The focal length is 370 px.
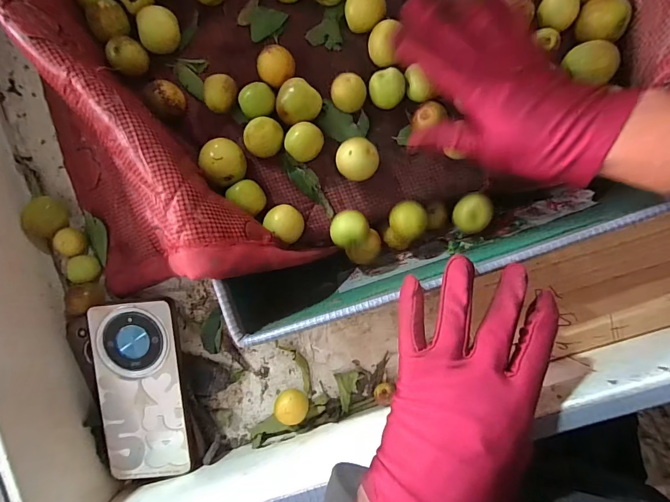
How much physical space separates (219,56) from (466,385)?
1.165 feet

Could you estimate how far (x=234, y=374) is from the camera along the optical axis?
37.2 centimetres

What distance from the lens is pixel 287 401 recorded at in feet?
1.13

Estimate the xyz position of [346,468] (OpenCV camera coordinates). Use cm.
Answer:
(0.8, 14.7, 25.0)

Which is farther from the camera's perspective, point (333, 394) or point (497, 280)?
point (333, 394)

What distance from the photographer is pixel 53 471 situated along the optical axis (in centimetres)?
30.7

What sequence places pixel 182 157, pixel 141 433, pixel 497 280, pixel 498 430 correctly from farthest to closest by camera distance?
pixel 141 433, pixel 182 157, pixel 497 280, pixel 498 430

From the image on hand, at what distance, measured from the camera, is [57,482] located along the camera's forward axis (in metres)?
0.31

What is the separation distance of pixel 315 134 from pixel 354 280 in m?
0.14

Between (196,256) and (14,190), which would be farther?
(14,190)

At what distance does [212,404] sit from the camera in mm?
375

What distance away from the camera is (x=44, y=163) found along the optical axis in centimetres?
37.3

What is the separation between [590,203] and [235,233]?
0.32 metres

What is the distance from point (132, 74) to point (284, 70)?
143 millimetres

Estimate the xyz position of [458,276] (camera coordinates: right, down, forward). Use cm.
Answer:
(8.4, 1.7, 25.1)

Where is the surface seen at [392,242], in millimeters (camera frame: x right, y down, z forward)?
(59, -8, 376)

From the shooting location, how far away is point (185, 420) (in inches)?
13.55

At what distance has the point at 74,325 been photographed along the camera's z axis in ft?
1.16

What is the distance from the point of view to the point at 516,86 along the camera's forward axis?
0.859 feet

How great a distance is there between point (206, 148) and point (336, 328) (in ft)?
0.68

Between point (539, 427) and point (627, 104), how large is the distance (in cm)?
22.0

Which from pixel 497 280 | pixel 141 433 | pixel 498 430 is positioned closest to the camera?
pixel 498 430
